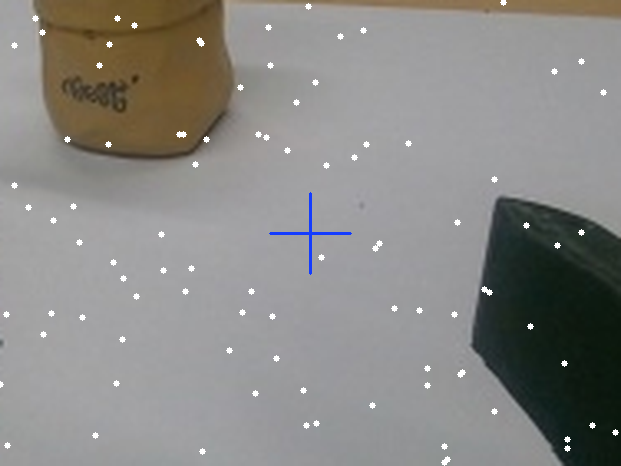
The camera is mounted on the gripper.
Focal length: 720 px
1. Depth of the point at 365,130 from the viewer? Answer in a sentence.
The point at 365,130 is at a depth of 31.3 centimetres.
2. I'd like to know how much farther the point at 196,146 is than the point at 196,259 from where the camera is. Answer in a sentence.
The extra depth of the point at 196,146 over the point at 196,259 is 5.8 centimetres.
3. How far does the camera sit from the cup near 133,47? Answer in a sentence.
The cup near 133,47 appears at a camera distance of 26.6 centimetres.
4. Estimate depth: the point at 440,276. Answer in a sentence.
The point at 440,276 has a depth from the camera of 23.9 centimetres.
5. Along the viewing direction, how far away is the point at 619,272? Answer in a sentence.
As far as I can tell, the point at 619,272 is 8.6 centimetres from the camera.
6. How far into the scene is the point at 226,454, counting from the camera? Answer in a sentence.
The distance between the lens and the point at 226,454 is 18.7 centimetres.
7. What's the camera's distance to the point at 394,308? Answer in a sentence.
The z-distance from the camera to the point at 394,308 is 22.8 centimetres.
